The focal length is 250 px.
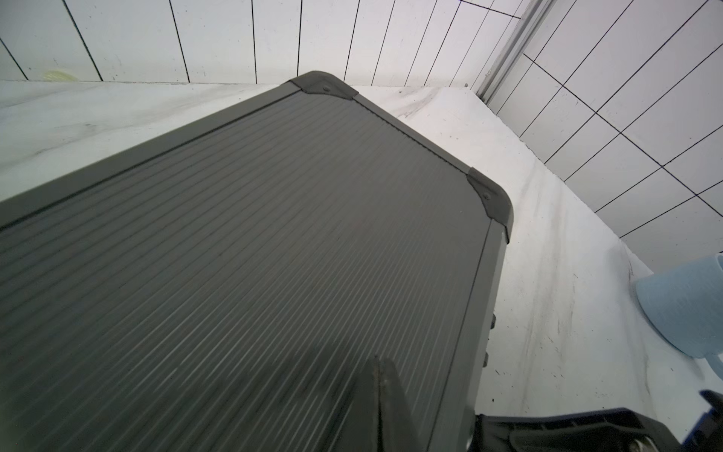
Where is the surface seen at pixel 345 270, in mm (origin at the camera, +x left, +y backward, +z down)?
(11, -122, 20)

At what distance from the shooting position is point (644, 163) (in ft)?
1.432

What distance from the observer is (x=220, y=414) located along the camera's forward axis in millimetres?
82

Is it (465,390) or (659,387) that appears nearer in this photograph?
(465,390)

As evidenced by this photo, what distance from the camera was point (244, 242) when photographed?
0.114 m

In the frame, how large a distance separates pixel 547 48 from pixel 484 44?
12.2 centimetres

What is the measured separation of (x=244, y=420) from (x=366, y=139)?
17.1 centimetres

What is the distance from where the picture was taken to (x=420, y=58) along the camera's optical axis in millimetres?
466

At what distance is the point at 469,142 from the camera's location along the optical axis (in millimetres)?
424

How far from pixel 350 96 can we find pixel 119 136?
0.212 metres

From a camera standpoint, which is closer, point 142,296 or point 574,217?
point 142,296

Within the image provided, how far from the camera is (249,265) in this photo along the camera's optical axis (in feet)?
0.357

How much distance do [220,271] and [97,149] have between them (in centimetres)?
21.8

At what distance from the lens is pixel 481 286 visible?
0.483 ft

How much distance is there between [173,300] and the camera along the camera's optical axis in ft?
0.304

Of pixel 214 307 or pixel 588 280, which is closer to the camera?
pixel 214 307

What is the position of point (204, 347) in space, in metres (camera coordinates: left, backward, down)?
(0.058, -0.089, 0.040)
